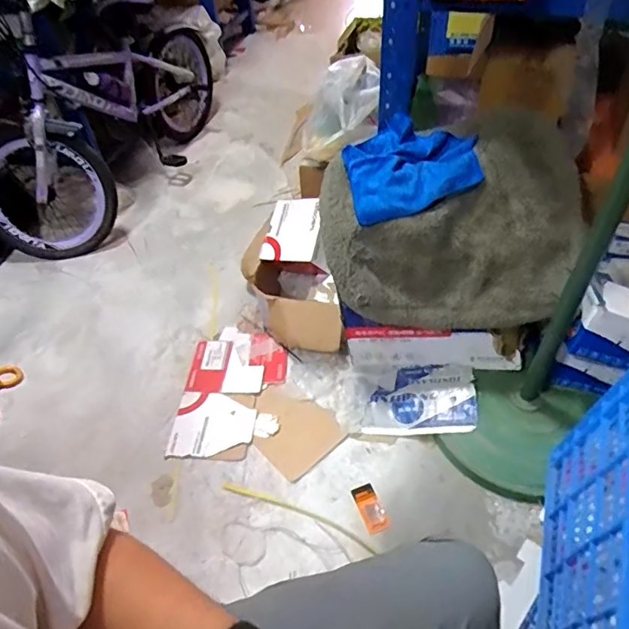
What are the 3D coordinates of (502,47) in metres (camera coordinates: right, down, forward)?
(0.409, -0.583, 1.147)

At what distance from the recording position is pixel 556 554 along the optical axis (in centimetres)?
97.4

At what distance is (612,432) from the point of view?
2.933ft

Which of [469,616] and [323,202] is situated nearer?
[469,616]

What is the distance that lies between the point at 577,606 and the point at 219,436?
783mm

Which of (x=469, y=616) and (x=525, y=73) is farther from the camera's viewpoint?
(x=525, y=73)

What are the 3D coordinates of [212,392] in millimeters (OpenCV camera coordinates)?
(-251, 194, 1298)

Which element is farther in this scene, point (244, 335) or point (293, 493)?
point (244, 335)

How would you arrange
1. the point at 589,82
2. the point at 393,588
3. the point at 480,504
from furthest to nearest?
the point at 480,504
the point at 589,82
the point at 393,588

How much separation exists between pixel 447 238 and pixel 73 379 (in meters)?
1.051

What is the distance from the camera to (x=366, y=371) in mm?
1340

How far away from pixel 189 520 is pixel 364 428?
44.6 cm

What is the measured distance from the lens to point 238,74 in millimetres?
2086

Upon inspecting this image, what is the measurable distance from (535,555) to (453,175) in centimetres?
78.3

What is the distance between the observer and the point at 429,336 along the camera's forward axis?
4.147ft

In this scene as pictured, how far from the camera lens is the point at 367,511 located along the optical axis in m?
1.130

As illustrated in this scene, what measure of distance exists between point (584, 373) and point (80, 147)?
1357 mm

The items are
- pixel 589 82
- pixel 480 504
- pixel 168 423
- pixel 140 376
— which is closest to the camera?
pixel 589 82

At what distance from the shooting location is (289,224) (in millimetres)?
1410

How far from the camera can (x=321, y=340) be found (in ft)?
4.442

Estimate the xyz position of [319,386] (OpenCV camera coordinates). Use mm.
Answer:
(11, 183, 1326)

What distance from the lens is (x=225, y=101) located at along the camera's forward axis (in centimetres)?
208.2

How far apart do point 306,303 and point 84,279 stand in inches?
25.58
